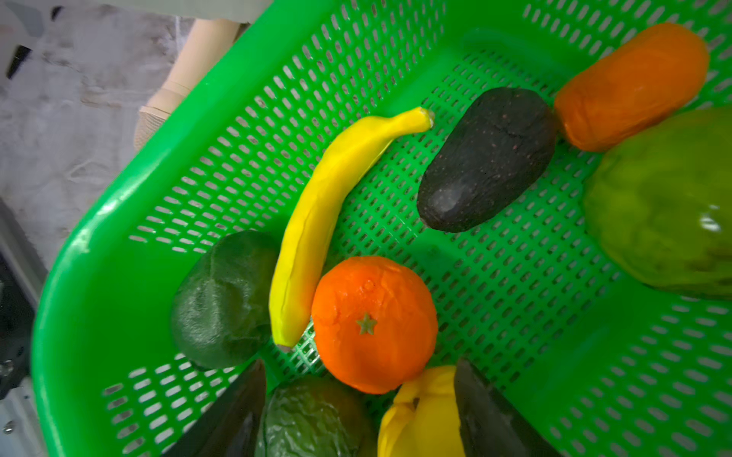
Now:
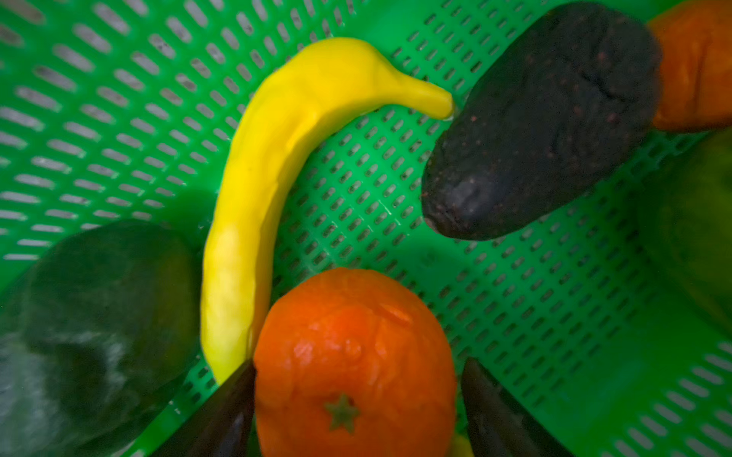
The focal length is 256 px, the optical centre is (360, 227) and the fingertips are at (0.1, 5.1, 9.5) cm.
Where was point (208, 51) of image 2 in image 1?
[297, 138]
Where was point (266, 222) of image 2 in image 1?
[315, 222]
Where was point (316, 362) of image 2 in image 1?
[349, 296]
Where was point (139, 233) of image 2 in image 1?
[256, 235]
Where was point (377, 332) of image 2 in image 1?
[381, 276]
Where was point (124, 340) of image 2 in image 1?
[252, 286]
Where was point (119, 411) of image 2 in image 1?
[247, 326]
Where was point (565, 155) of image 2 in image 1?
[491, 169]
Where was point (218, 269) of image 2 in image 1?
[287, 245]
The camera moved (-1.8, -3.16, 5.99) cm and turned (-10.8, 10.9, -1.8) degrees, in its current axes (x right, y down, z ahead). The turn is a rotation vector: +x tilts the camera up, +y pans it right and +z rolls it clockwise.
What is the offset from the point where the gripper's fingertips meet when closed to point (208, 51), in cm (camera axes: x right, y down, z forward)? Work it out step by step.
Same point in image 1: (297, 138)
Lens distortion: small
Corrected for the turn = (297, 138) rotated by (10.8, -10.9, 1.8) degrees = (237, 67)
Shift in x = 237 - 208 = 29 px
Pixels from centre = 237 - 360 = -123 px
Depth = (focal length * move right - pixels from centre * move ahead) / shift = (256 * (-1.8) - (-123) * 5.99) / 29 = (-460.8 - (-736.77)) / 29 = 275.97 / 29 = 9.5 cm
Right of the camera: about -5.7 cm
Down from the camera: about -6.1 cm
From the fingertips = (right, down, depth) - fingertips = (-5.7, -6.1, 9.5) - (0.1, 5.1, 9.5) = (-5.8, -11.2, 0.0) cm
Between the fingers? no
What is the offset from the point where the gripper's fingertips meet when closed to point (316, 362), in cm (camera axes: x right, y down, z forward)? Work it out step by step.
Same point in image 1: (349, 296)
Lens distortion: small
Corrected for the turn = (349, 296) rotated by (10.8, -10.9, 1.8) degrees = (299, 246)
Shift in y = 246 - 362 = -116 px
Pixels from centre = 246 - 227 = 19 px
Depth = (focal length * move down - pixels from centre * move ahead) / shift = (256 * (-3.16) - 19 * 5.99) / (-116) = (-808.96 - 113.81) / (-116) = -922.77 / (-116) = 8.0 cm
Right of the camera: about -1.4 cm
Down from the camera: about 3.9 cm
From the fingertips = (right, down, depth) - fingertips = (-1.4, 3.9, 8.0) - (0.1, 5.1, 9.5) = (-1.5, -1.2, -1.5) cm
Between the fingers? maybe
